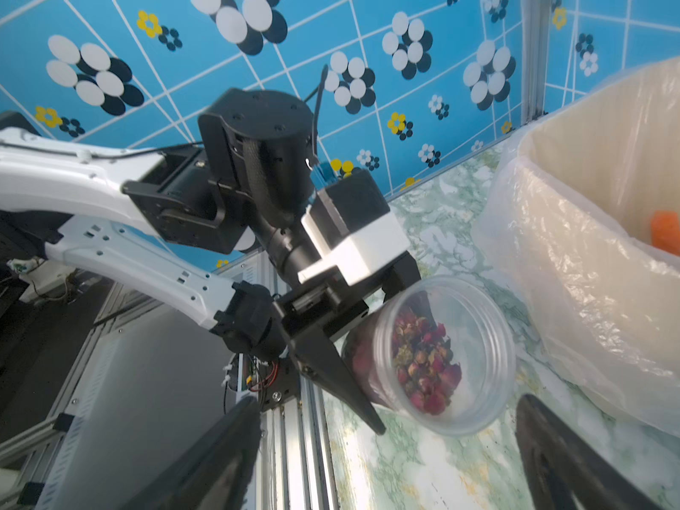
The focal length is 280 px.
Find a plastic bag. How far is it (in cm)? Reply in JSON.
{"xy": [655, 326], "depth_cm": 15.5}
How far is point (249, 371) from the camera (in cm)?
48.8
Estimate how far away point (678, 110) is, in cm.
26.7
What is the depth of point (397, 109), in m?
0.66
